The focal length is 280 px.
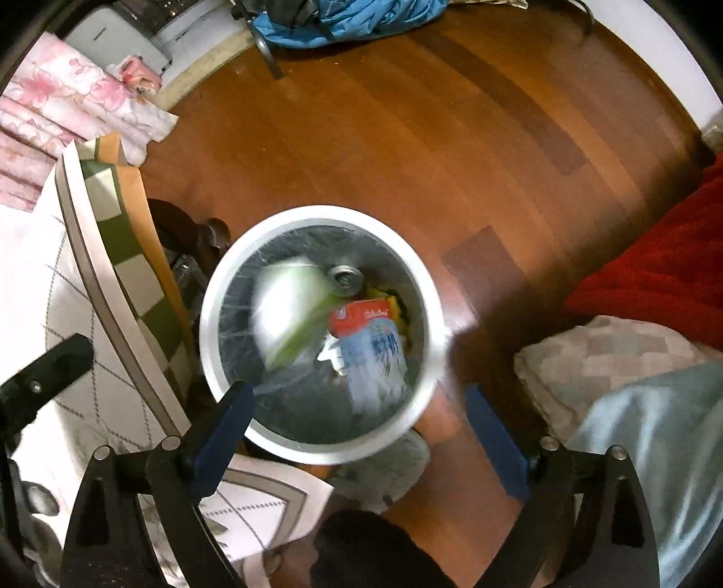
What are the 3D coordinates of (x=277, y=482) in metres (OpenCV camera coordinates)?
(-0.085, 0.184, 0.242)

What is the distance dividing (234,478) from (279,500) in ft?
0.171

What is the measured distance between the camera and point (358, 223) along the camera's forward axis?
0.811ft

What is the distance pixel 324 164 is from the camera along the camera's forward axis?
1.811 ft

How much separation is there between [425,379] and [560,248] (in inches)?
17.55

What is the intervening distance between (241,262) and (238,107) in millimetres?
691

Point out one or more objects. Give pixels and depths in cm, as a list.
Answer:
- round trash bin (316, 217): 25.7 cm

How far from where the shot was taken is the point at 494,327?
0.467m

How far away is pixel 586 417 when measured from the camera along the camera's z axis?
112 mm

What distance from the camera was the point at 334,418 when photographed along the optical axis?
0.310 metres

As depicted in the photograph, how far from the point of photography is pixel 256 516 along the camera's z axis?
199 mm

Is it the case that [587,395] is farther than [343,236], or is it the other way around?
[343,236]

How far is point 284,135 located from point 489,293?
1.928 ft

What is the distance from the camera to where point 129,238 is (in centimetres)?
29.0

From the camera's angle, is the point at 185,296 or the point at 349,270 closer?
the point at 349,270

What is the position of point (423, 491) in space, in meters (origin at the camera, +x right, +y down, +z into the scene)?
(0.132, 0.378, 0.472)

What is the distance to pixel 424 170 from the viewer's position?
1.665 feet

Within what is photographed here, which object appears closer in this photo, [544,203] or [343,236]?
[343,236]
